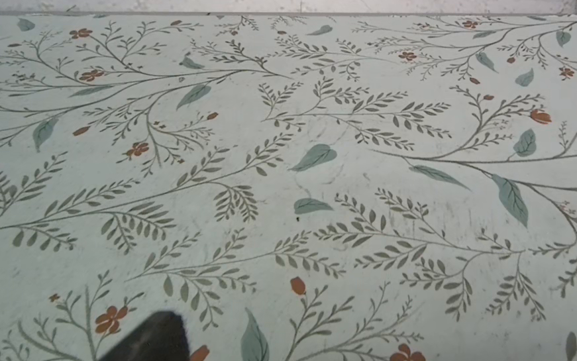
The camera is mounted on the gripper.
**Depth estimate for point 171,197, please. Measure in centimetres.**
29.8cm

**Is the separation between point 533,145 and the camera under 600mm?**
yes

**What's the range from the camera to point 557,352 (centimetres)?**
20.0cm

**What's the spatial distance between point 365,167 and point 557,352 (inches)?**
5.7in

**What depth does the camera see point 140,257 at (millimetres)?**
270mm

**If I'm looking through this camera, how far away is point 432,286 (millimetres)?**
231mm

